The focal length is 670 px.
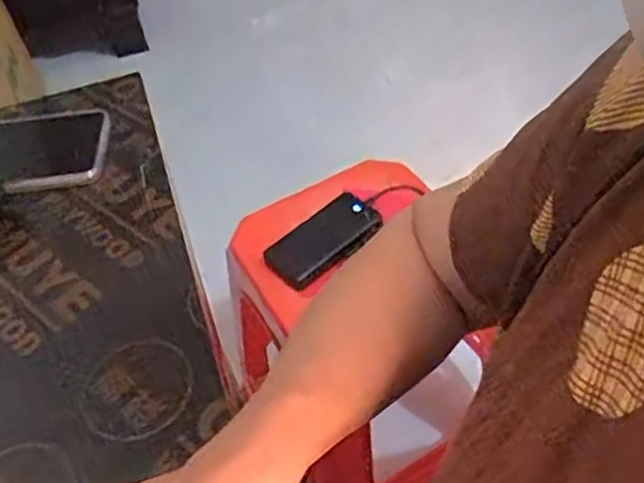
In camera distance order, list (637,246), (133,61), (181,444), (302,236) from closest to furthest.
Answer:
(637,246) → (181,444) → (302,236) → (133,61)

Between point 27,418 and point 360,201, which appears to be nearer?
point 27,418

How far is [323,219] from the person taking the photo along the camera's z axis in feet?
2.985

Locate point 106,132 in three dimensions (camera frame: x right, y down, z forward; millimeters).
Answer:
(-174, -88, 538)

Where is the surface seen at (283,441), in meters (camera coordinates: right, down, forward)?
(-0.017, 0.088, 0.294)

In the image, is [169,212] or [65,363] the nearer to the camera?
[65,363]

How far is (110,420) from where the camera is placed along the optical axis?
0.368 m

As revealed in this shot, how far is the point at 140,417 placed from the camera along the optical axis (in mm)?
370

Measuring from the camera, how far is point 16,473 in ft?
1.151

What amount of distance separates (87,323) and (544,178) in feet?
0.947

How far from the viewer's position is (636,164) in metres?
0.246

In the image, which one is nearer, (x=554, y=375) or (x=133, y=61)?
(x=554, y=375)

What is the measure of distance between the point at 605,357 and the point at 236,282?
2.535 feet

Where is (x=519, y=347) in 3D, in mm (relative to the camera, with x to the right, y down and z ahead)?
(84, 45, 282)

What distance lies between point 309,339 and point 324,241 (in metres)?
0.527

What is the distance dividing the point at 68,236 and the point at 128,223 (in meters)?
0.042

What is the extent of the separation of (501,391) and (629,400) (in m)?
0.067

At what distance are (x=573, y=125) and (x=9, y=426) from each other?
1.105 ft

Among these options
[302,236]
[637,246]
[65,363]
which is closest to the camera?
[637,246]

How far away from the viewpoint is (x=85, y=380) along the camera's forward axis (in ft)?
1.278

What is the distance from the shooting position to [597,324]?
0.245 m

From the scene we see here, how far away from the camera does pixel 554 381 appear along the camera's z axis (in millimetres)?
255

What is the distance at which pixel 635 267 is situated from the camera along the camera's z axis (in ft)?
0.775
